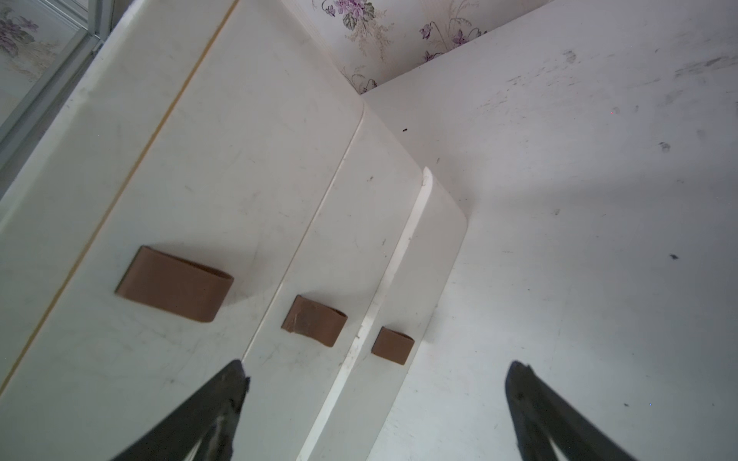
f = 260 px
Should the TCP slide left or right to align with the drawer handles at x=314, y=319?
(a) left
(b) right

a

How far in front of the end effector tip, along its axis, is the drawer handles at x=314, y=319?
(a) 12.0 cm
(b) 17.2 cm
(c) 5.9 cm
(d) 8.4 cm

c

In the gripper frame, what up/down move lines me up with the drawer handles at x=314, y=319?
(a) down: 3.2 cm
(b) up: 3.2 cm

a

